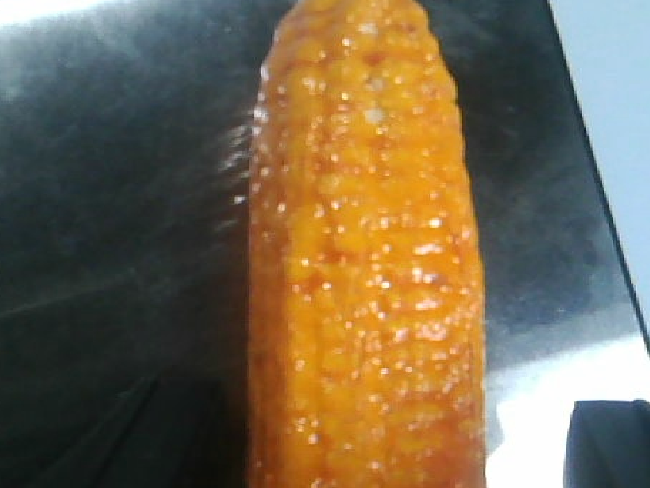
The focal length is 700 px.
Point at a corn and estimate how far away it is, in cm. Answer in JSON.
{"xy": [367, 485], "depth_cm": 9.9}
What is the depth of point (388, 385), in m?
0.101
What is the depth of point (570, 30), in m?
0.207
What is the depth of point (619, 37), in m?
0.213
